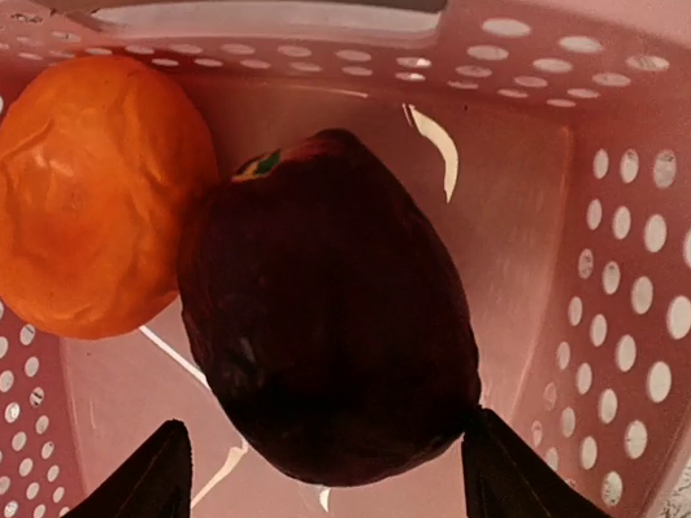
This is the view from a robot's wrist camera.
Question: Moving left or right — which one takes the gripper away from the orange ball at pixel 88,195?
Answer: right

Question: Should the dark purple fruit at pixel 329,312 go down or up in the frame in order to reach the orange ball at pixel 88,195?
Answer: up

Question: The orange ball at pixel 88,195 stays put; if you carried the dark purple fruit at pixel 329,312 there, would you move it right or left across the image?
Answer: left

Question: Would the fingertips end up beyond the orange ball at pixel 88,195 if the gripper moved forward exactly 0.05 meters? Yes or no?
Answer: yes

